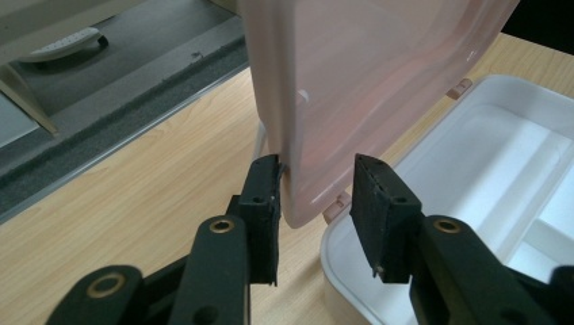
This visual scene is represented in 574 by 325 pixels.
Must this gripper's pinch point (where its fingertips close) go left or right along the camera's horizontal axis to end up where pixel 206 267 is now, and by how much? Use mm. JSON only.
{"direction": "left", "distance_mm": 25}

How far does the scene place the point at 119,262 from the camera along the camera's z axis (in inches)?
11.89

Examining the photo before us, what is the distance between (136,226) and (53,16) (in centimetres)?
122.1

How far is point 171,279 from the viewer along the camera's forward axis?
0.064 metres

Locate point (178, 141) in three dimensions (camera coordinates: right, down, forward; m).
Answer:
(-0.147, -0.029, 0.395)

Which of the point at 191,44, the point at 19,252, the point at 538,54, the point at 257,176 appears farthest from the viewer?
the point at 191,44

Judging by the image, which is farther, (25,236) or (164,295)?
(25,236)

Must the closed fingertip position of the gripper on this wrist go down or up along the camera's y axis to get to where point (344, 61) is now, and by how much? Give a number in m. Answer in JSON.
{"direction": "up", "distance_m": 0.060}

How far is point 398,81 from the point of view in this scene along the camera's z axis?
19.7cm

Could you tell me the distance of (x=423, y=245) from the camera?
2.61 inches

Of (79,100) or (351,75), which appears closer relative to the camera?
(351,75)

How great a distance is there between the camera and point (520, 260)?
27.2 centimetres

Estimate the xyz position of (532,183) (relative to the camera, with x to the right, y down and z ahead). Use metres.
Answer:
(0.252, 0.021, 0.299)

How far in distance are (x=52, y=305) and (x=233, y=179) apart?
0.214 meters

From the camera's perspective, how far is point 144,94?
138.2 centimetres

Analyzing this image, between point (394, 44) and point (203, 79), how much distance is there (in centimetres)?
135.7

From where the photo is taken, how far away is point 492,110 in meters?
0.351

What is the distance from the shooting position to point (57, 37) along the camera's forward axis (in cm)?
113.7

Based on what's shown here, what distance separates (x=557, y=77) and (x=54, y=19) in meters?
1.499

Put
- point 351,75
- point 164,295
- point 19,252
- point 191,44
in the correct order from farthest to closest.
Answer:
point 191,44
point 19,252
point 351,75
point 164,295

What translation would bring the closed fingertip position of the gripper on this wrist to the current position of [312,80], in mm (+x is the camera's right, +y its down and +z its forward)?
(2, -46, 24)

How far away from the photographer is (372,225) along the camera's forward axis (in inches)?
3.21

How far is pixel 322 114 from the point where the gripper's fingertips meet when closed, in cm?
6.1

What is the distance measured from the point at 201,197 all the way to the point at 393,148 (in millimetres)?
236

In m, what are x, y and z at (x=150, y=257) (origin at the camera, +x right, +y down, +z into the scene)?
(-0.142, 0.099, 0.304)

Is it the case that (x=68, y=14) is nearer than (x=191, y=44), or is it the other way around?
(x=68, y=14)

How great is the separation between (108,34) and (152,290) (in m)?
2.103
